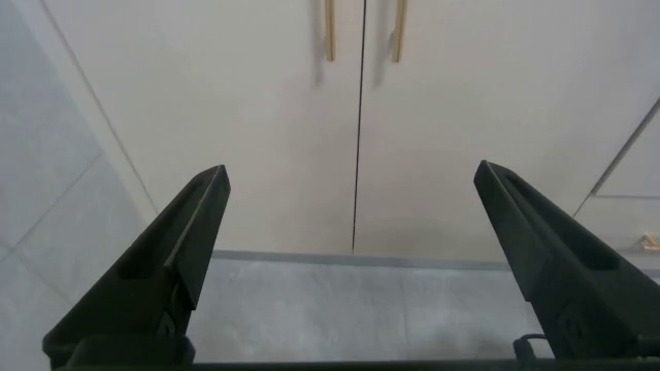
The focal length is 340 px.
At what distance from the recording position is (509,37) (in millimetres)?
396

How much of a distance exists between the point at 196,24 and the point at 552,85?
1.474ft

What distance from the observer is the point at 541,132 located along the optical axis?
1.593 feet

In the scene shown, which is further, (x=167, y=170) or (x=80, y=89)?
(x=167, y=170)

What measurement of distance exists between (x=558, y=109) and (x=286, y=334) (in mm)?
623

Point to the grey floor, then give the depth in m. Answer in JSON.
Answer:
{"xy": [360, 309], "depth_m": 0.735}

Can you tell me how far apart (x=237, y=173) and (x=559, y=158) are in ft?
1.658

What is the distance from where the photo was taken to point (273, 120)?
1.582ft

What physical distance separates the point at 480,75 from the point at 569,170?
245mm

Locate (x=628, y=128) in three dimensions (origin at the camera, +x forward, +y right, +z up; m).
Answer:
(0.480, 0.426, 0.086)

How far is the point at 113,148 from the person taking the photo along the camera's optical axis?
528 millimetres

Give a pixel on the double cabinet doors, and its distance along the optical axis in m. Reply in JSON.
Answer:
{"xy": [465, 124], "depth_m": 0.480}

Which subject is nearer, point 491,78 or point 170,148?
point 491,78

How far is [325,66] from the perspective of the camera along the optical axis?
0.426 meters

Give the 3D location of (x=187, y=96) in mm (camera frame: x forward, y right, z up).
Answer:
(461, -194, 126)

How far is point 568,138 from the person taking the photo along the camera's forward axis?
49.2 cm

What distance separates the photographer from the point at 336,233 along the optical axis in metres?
0.652

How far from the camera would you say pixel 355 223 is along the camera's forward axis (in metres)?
0.630

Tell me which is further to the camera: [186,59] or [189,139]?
[189,139]
